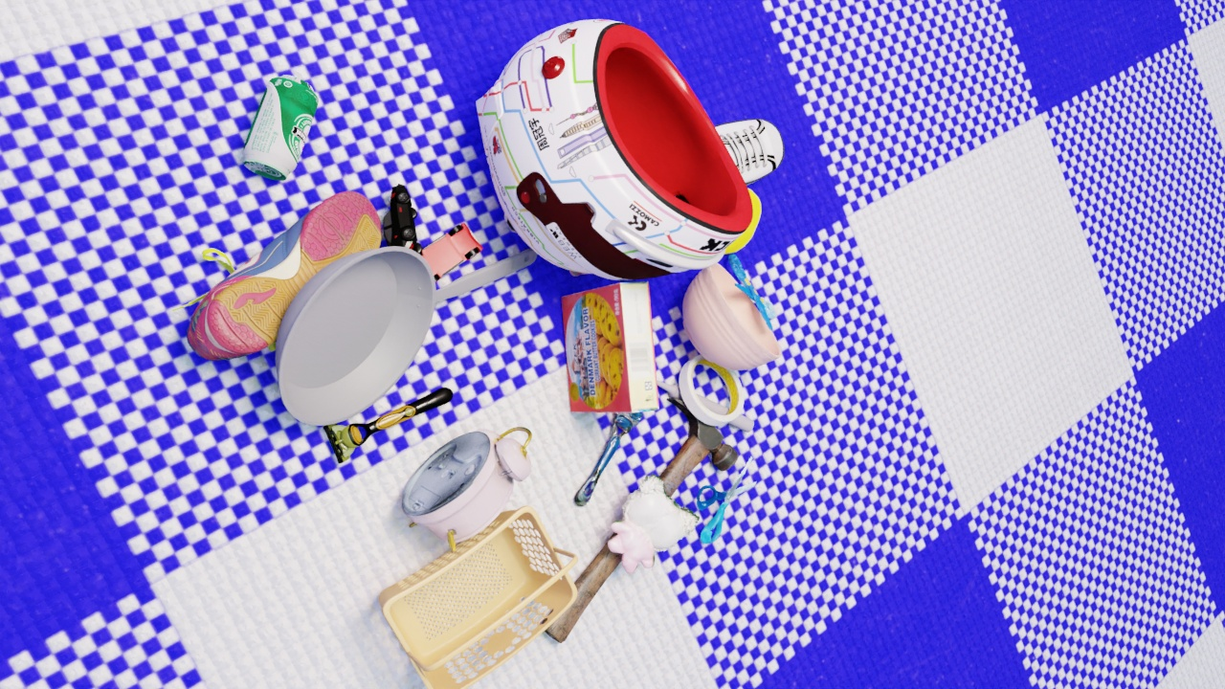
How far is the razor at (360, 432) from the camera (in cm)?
95.4
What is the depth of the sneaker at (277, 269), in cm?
89.1
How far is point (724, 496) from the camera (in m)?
1.116
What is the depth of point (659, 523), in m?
1.024
